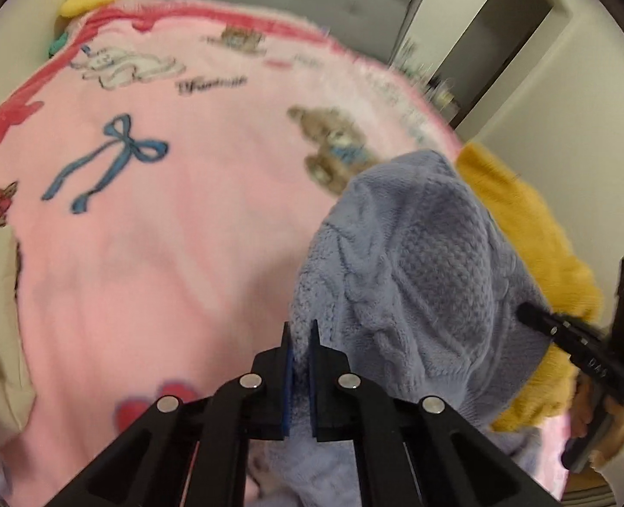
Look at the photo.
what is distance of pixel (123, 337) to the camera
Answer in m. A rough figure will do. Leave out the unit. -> 0.15
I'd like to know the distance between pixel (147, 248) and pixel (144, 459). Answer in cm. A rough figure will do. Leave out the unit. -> 19
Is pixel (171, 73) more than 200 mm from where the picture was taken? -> Yep
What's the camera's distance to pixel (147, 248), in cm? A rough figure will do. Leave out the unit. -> 19
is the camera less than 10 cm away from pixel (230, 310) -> Nope
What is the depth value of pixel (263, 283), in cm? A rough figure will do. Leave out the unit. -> 22
